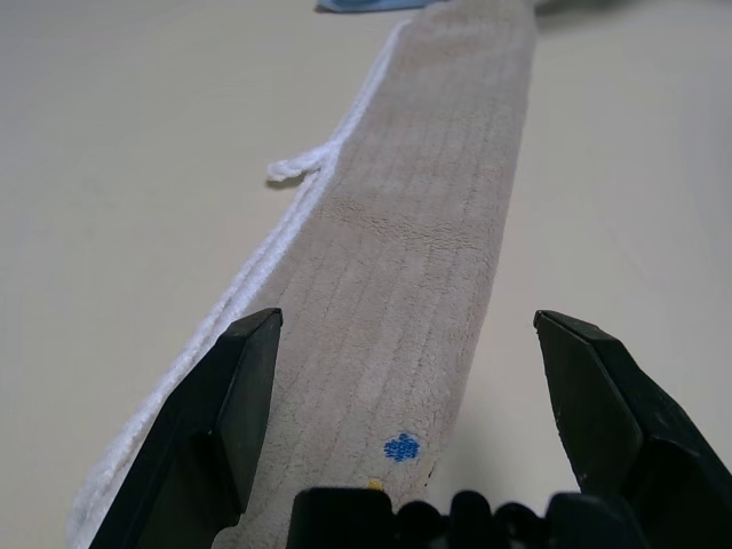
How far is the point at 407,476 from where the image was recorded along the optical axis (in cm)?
16.4

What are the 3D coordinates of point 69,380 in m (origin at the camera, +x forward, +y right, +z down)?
(0.207, -0.137, 0.046)

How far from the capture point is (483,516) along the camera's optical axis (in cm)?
6.1

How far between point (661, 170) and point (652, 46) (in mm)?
155

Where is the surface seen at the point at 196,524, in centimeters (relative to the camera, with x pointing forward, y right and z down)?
(7.4, -2.8, 4.0)

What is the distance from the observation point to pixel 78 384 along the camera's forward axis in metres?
0.205

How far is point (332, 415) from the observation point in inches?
6.95

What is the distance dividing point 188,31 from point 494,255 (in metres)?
0.403

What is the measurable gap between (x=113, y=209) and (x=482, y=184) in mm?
226

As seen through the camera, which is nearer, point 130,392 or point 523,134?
point 130,392

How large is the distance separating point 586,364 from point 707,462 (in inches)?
1.12

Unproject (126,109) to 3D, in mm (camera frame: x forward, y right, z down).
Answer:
(359, -192, -138)

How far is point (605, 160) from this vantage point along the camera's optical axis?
0.876 feet

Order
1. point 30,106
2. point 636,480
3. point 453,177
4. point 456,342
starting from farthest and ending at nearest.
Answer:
point 30,106 > point 453,177 > point 456,342 > point 636,480

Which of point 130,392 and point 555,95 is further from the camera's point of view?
point 555,95

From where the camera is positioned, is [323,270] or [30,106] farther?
[30,106]

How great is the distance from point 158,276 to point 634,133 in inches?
11.72

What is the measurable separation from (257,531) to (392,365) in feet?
0.254

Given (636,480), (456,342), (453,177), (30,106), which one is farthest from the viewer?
(30,106)

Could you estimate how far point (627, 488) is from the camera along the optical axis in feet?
0.252

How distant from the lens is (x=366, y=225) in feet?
0.797

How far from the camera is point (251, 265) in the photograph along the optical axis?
0.238m

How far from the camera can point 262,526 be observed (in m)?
0.157
